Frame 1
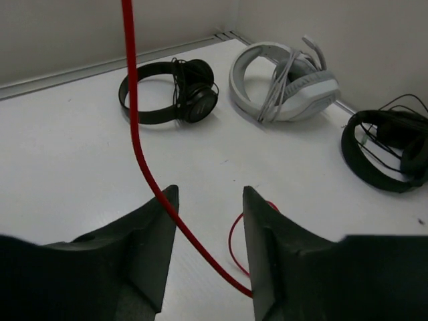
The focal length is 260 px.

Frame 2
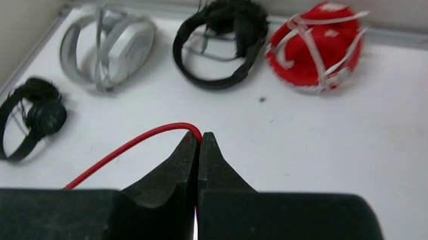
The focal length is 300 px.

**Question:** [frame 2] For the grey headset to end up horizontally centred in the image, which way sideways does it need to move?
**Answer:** right

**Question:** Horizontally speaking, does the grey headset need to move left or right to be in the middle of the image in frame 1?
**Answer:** left

